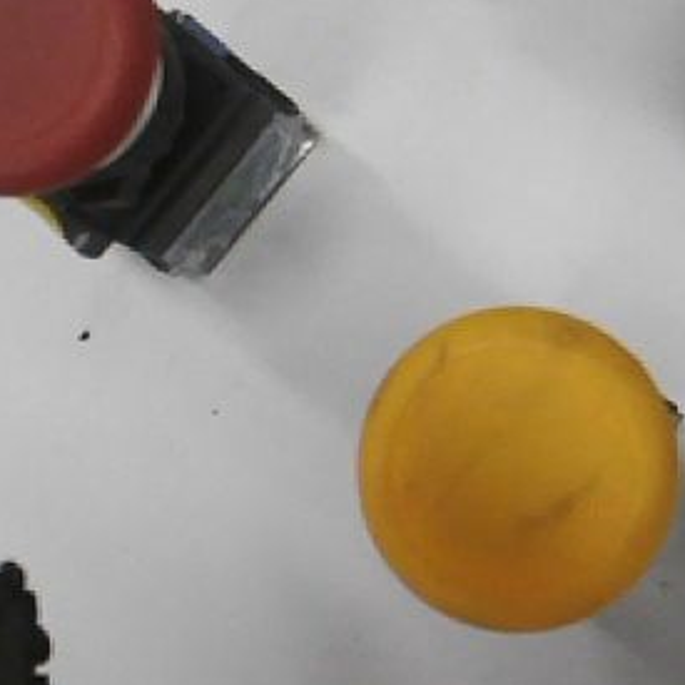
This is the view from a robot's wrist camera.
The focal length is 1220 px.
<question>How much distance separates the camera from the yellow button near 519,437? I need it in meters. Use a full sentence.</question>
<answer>The distance from the camera to the yellow button near 519,437 is 0.142 m.</answer>
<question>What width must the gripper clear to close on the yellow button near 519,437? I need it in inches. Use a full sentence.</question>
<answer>Side to side, the width of the yellow button near 519,437 is about 1.5 in.</answer>
